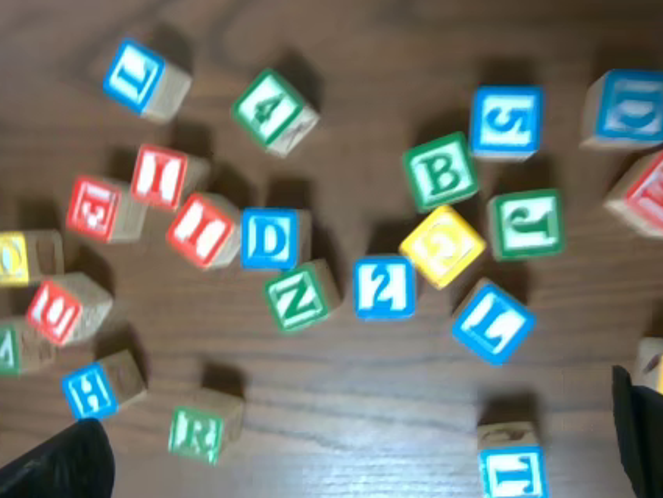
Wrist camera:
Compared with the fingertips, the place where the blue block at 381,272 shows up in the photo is higher.
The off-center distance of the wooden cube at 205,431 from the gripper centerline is 0.08 metres left.
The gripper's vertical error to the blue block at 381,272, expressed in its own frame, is 0.04 metres down.
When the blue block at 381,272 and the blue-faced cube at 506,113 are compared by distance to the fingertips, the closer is the blue block.
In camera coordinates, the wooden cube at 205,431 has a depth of 0.28 metres.
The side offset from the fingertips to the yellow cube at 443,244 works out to 0.05 metres right.
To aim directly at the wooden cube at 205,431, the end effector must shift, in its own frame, down.
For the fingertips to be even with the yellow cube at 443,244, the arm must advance 0.16 metres.
